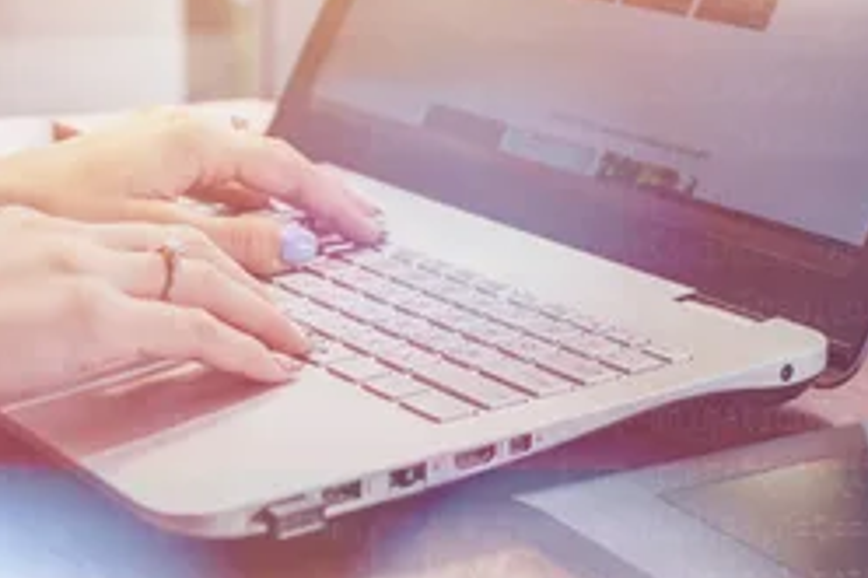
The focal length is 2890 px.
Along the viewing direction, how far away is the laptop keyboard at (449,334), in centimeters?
94.5 cm.
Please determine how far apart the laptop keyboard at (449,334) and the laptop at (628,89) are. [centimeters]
16.2 cm.
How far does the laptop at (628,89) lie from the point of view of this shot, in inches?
41.9 in.
